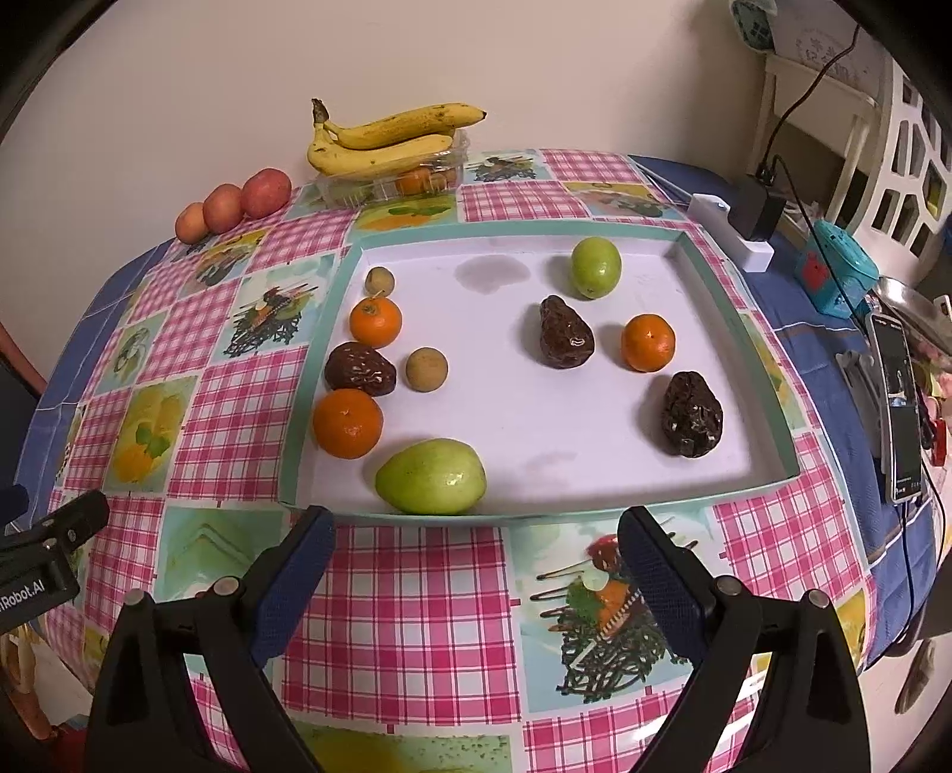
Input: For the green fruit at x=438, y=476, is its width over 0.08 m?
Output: no
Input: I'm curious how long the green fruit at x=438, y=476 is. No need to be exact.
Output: Estimated 0.05 m.
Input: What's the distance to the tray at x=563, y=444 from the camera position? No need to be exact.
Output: About 0.20 m.
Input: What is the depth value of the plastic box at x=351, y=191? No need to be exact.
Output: Estimated at 0.35 m.
